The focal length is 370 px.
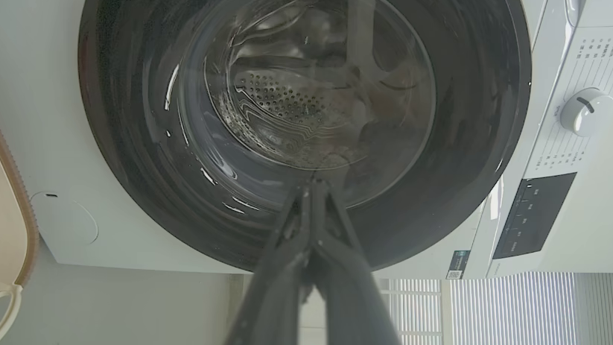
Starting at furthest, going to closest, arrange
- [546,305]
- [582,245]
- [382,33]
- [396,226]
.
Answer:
[546,305]
[582,245]
[396,226]
[382,33]

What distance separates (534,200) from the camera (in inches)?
20.18

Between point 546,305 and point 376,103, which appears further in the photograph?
point 546,305

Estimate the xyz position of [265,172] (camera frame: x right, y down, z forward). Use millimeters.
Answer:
(-62, 0, 561)

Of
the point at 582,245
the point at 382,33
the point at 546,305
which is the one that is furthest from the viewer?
the point at 546,305

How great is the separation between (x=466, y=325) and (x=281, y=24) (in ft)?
5.369

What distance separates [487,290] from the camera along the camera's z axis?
5.235ft

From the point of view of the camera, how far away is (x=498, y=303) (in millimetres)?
1587

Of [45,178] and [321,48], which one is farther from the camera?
[45,178]

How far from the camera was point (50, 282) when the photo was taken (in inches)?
26.87

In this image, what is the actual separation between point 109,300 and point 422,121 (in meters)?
0.813

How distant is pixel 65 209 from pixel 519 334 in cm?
171.0

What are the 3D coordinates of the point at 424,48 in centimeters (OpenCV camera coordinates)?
(12.8, -13.6, 39.3)

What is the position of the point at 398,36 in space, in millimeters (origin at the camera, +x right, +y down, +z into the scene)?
(102, -152, 403)

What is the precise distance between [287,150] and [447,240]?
276 mm

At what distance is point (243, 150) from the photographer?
1.787ft

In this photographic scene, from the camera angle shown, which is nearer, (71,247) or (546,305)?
(71,247)

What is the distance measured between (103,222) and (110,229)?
0.016 meters

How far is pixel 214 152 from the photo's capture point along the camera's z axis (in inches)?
20.23

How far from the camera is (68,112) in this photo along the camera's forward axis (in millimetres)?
480

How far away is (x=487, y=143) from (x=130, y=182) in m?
0.441

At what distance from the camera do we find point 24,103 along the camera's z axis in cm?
48.0

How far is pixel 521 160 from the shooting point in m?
0.469
